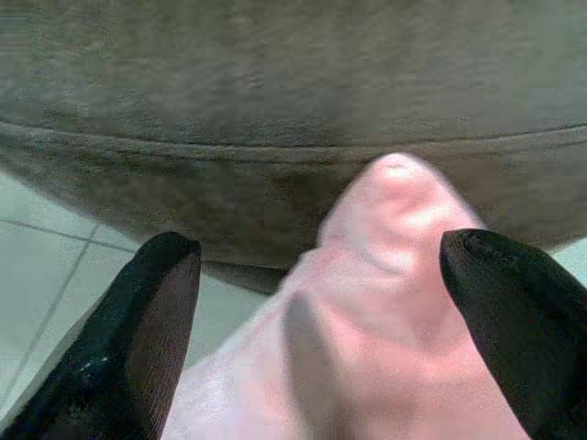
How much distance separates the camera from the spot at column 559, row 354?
Estimated at 2.5 in.
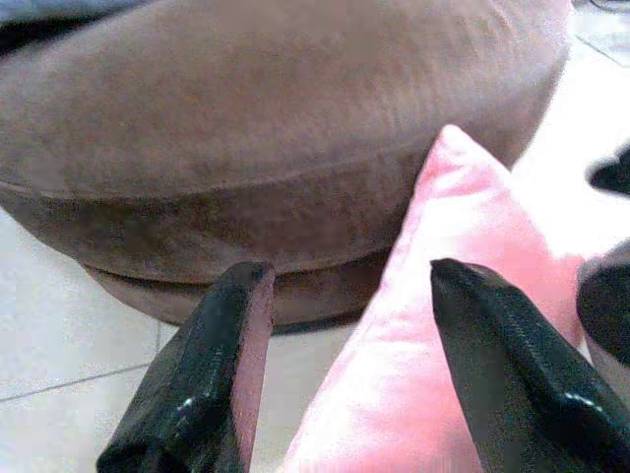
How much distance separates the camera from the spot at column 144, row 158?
Estimated at 12.7 in.
